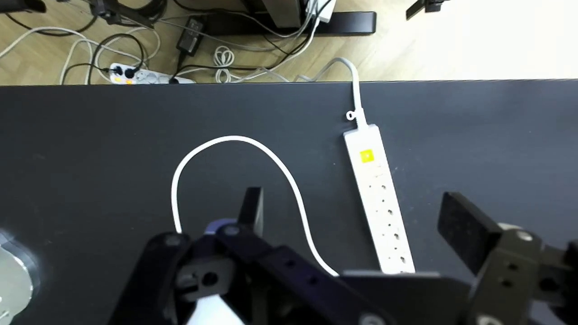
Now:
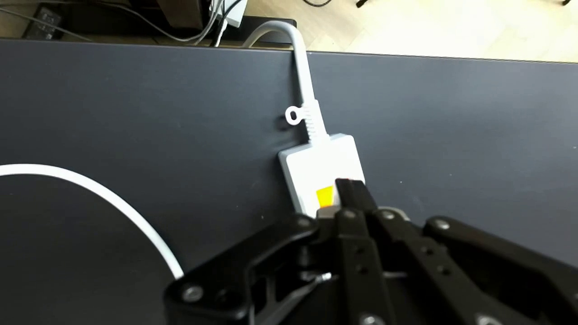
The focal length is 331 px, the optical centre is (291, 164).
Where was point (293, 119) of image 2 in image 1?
[350, 117]
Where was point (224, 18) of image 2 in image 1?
[317, 17]
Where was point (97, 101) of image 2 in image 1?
[263, 108]
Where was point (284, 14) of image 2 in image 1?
[366, 6]
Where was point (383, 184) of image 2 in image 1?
[400, 150]
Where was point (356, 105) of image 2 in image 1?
[385, 108]
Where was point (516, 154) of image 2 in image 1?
[487, 135]
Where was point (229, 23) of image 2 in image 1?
[321, 20]
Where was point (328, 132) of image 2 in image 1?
[368, 123]
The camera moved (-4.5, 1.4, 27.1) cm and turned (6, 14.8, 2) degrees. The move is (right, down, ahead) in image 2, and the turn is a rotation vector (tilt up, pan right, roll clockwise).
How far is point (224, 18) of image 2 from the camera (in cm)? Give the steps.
Match in image 1: (317, 17)
Lens distortion: small
With the camera's turn undone = (317, 17) rotated by (-6, -14.8, -2) degrees = (227, 56)
Parallax in y = 56 - 18 = 38 px
Pixels from centre = 56 - 164 = -108 px
Depth = (focal length × move down - pixels from centre × move ahead) / parallax = (331 × 1.4 - (-108) × 27.1) / 38 = (463.4 - (-2926.8)) / 38 = 3390.2 / 38 = 89.2 cm
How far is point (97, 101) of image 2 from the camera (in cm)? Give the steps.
Match in image 1: (263, 108)
Lens distortion: small
With the camera's turn undone = (263, 108) rotated by (-6, -14.8, -2) degrees = (172, 144)
Parallax in x = 172 - 97 = 75 px
Pixels from centre = 172 - 291 = -119 px
Depth = (focal length × move right - pixels from centre × move ahead) / parallax = (331 × (-4.5) - (-119) × 27.1) / 75 = (-1489.5 - (-3224.9)) / 75 = 1735.4 / 75 = 23.1 cm
